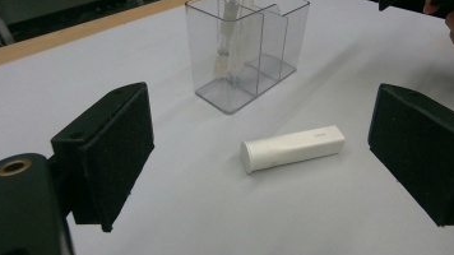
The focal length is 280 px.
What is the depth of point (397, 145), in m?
0.089
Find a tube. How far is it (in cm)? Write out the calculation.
Position in the image: (292, 148)
Edge pixels: (290, 134), (295, 162)
Size in the image = sqrt((295 - 290)^2 + (162 - 134)^2) = 28 px
Real size ≈ 2.4 cm
Distance = focal length * real size / size in the image = 280 * 2.4 / 28 = 24.0 cm
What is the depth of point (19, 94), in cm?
30.8
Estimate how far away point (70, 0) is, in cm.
155.0
